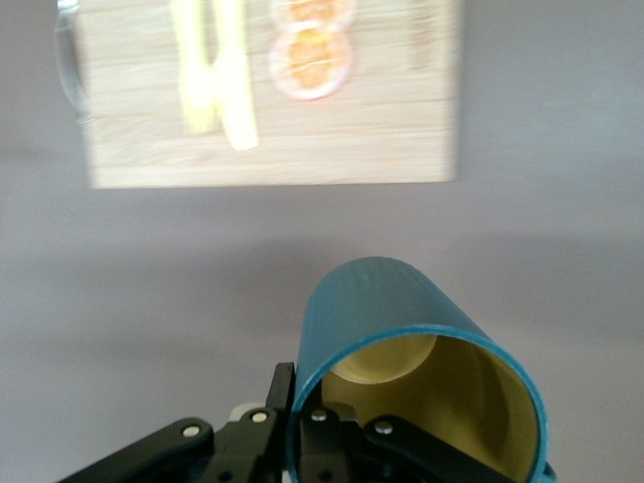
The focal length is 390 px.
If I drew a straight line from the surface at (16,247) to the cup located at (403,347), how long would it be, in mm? 436 millimeters.
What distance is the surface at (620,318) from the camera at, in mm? 326 millimeters.
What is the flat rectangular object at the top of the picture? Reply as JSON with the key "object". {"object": "light wooden board"}
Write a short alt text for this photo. A robot gripper holds a cup over a grey surface, with a wooden board nearby.
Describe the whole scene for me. A black gripper reaches in from the bottom edge and grips the rim of a blue cup with a yellow inside. Behind it, on a plain grey surface, is a light wooden board with a handle, showing pale yellow strips and round orange slice shapes. The board runs out of the top of the frame and looks a little blurry.
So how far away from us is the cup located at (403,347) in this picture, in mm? 211 millimeters.
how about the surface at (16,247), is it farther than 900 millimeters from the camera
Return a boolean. False
